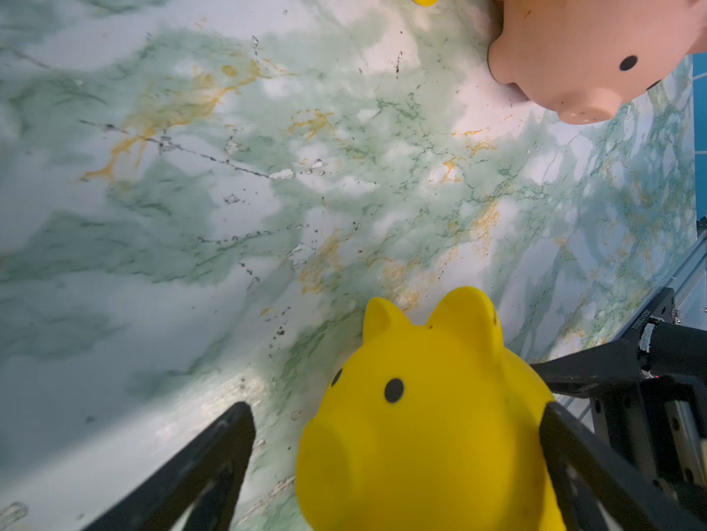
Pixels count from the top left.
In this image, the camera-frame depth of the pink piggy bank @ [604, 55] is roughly 0.132 m.
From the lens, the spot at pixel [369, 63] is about 0.153 m away.
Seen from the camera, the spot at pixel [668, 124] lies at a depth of 0.342 m.
